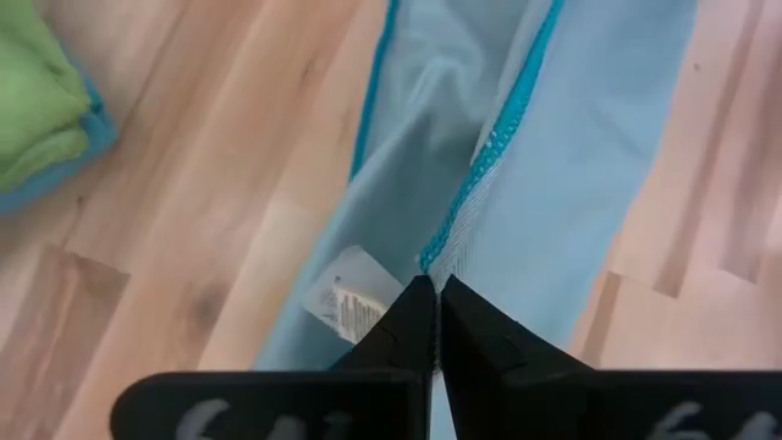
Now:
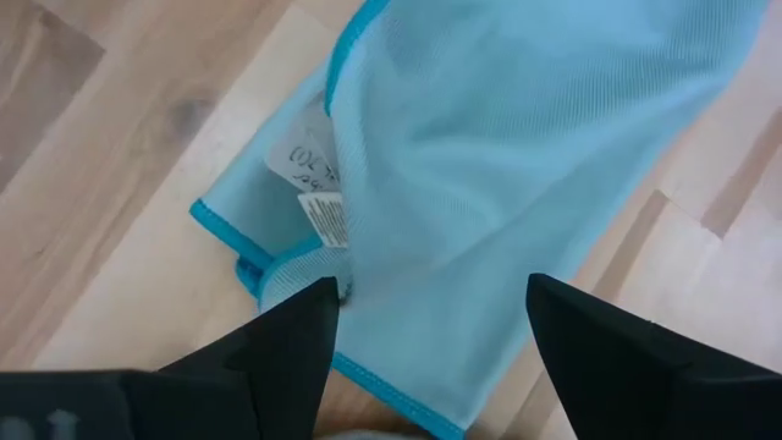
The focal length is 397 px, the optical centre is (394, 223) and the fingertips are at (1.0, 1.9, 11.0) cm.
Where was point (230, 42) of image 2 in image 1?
[228, 240]
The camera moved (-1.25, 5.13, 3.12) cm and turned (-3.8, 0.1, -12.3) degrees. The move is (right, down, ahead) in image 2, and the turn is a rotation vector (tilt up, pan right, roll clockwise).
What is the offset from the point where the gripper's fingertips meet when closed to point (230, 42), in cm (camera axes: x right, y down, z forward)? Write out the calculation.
Match in image 1: (228, 240)
Lens distortion: small
With the camera's turn undone = (228, 240) rotated by (3.8, -0.1, 12.3) degrees = (230, 178)
Disparity in y = 178 - 42 = 136 px
Pixels from centre = 178 - 223 = -45 px
Depth = (focal length * move down - pixels from centre * move ahead) / disparity = (397 * 5.13 - (-45) * 3.12) / 136 = (2036.61 - (-140.4)) / 136 = 2177.01 / 136 = 16.0 cm
Right of the camera = (x - centre x) * depth / focal length = (230 - 394) * 16.0 / 397 = -6.6 cm
Down from the camera = (y - centre y) * depth / focal length = (42 - 223) * 16.0 / 397 = -7.3 cm
Offset = (right, down, depth) - fingertips = (-6.6, -7.3, 16.0) - (1.0, 1.9, 11.0) = (-7.6, -9.2, 5.0) cm
Between the fingers? no
